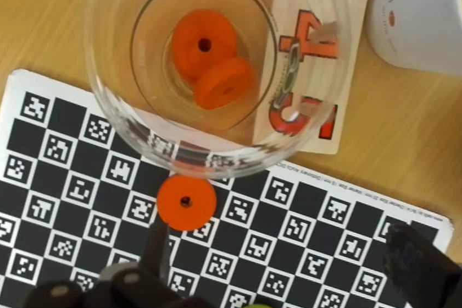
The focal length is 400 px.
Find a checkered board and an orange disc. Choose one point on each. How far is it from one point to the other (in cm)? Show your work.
Checkered board: at (285, 252), depth ~ 26.4 cm
Orange disc: at (187, 193), depth ~ 24.5 cm
Offset across the image ~ 7.4 cm
Depth offset = 26.4 - 24.5 = 1.9 cm
Straight-line distance = sqrt(offset across the image**2 + depth offset**2) = sqrt(7.4**2 + 1.9**2) = 7.6 cm
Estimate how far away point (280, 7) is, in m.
0.230
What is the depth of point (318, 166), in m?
0.260
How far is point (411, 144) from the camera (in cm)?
26.0
